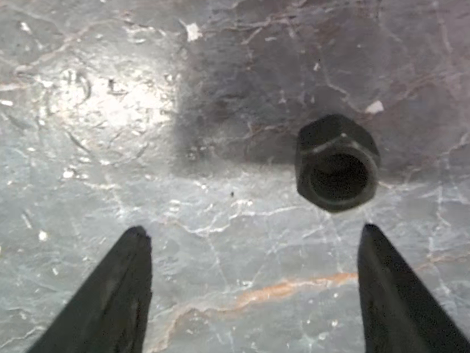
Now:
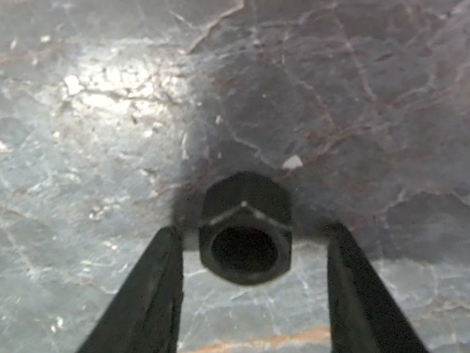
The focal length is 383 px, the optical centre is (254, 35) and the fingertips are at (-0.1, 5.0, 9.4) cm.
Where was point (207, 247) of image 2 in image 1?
[306, 175]
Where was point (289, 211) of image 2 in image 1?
[375, 147]
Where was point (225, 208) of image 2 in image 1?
[325, 140]
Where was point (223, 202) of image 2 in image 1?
[322, 136]
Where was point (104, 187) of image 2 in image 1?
[204, 128]
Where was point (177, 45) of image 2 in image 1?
out of view
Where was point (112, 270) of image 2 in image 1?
[197, 209]
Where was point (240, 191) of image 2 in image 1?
[337, 126]
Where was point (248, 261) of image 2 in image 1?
[340, 189]
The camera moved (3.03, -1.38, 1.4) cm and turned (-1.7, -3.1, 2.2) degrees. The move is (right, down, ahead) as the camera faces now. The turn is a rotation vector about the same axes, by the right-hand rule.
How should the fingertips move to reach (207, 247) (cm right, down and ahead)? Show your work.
Match in image 1: (306, 175)
Lens distortion: small
With the camera's turn undone = (306, 175) rotated by (1.7, 3.1, -2.2) degrees = (332, 161)
Disparity in x = 332 - 207 = 125 px
Pixels from centre = 332 - 254 = 78 px
Depth = (focal length * move right - pixels from centre * move ahead) / disparity = (383 * 3.03 - 78 * 1.4) / 125 = (1160.49 - 109.2) / 125 = 1051.29 / 125 = 8.4 cm
Right of the camera: about -1.0 cm
Down from the camera: about 4.4 cm
From the fingertips = (right, down, depth) - fingertips = (-1.0, 4.4, 8.4) - (-0.1, 5.0, 9.4) = (-0.9, -0.6, -1.0) cm
Between the fingers? maybe
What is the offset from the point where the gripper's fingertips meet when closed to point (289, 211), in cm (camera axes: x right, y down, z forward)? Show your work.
Match in image 1: (375, 147)
Lens distortion: small
With the camera's turn undone = (375, 147) rotated by (1.7, 3.1, -2.2) degrees = (401, 132)
Disparity in x = 401 - 289 = 112 px
Pixels from centre = 401 - 254 = 147 px
Depth = (focal length * move right - pixels from centre * move ahead) / disparity = (383 * 3.03 - 147 * 1.4) / 112 = (1160.49 - 205.8) / 112 = 954.69 / 112 = 8.5 cm
Right of the camera: about 0.8 cm
Down from the camera: about 3.7 cm
From the fingertips = (right, down, depth) - fingertips = (0.8, 3.7, 8.5) - (-0.1, 5.0, 9.4) = (0.9, -1.3, -0.9) cm
Between the fingers? maybe
